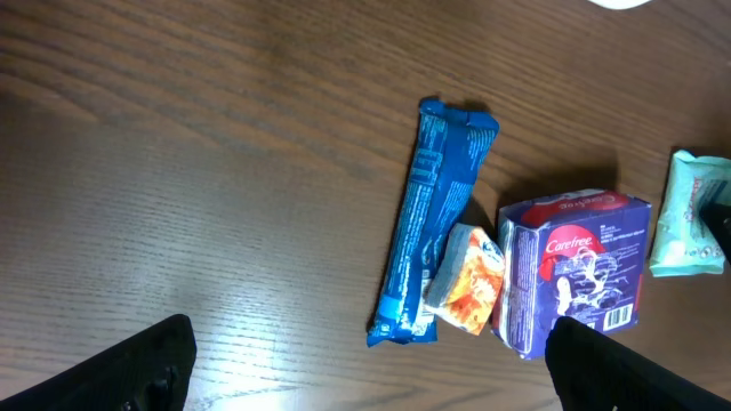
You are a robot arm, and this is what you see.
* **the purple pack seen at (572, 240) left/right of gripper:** Right
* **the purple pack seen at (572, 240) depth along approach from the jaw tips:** 17.0 cm
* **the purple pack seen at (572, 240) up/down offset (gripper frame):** Down 7.4 cm
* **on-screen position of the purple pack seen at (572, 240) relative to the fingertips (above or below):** Above
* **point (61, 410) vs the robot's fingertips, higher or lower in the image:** Lower
